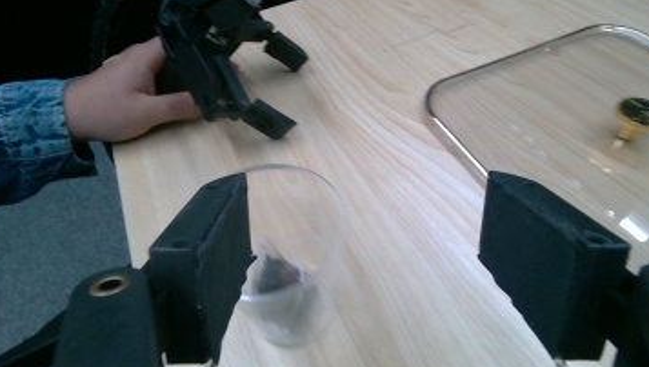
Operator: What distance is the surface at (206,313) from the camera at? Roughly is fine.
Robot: 7 centimetres
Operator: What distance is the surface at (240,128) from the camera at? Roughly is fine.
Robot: 35 centimetres
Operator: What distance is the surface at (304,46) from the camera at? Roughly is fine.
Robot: 42 centimetres
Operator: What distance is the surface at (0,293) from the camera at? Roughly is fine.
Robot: 102 centimetres
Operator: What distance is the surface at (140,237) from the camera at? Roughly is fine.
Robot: 29 centimetres
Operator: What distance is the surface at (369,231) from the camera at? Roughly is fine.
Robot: 27 centimetres
